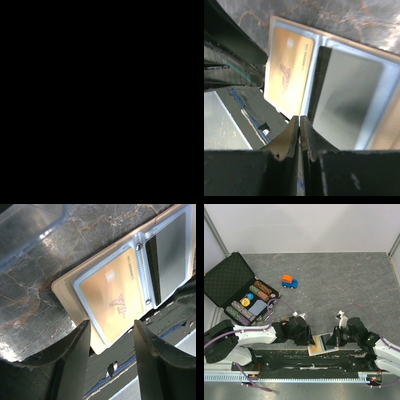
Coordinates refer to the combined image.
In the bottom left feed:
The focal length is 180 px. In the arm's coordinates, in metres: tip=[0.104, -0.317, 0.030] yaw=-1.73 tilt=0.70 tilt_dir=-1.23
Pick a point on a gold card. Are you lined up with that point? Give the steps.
Gold card: at (113, 290)
Where the gripper would land, going straight down: (101, 315)
Gap right in the picture ≈ 0.014 m
Gap up in the picture ≈ 0.021 m
Picture right, in the arm's axes = (cos(yaw), sin(yaw)) = (cos(-1.73), sin(-1.73)) = (-0.159, -0.987)
Picture up, in the arm's axes = (-sin(yaw), cos(yaw)) = (0.987, -0.159)
Move = gap right · picture right + gap up · picture up = 0.014 · (-0.159, -0.987) + 0.021 · (0.987, -0.159) = (0.019, -0.017) m
New position = tip + move = (0.104, -0.317) + (0.019, -0.017) = (0.123, -0.334) m
Distance to move = √(0.019² + (-0.017)²) = 0.025 m
Lined up (within 0.02 m)? 0.025 ≥ 0.02, so no
